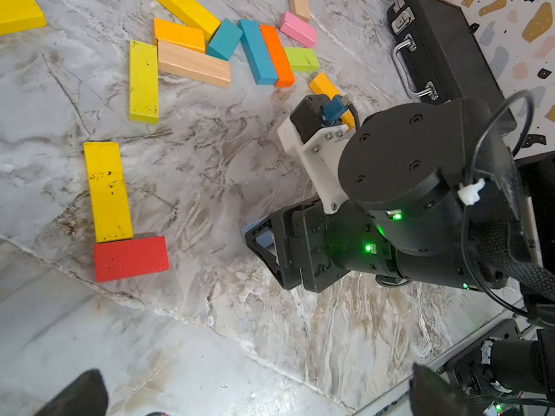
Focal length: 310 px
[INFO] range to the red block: 11 inches
